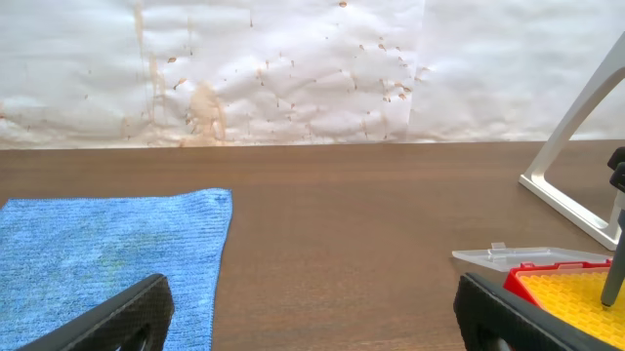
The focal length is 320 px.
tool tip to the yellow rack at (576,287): 11 inches.
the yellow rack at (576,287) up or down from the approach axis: Down.
